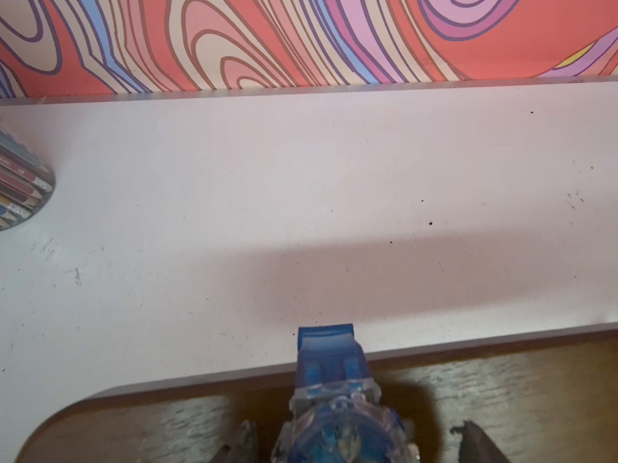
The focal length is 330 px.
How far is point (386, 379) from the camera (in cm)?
10.4
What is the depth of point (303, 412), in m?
0.090
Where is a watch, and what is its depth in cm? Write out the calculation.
Pixel: (344, 459)
Endpoints: (282, 429), (418, 456)
Span in pixels = sqrt((418 - 282)**2 + (456 - 429)**2) = 139 px
Physical span ~ 3.7 cm
Depth = focal length * physical span / span in pixels = 330 * 3.7 / 139 = 8.8 cm
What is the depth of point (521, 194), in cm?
36.3
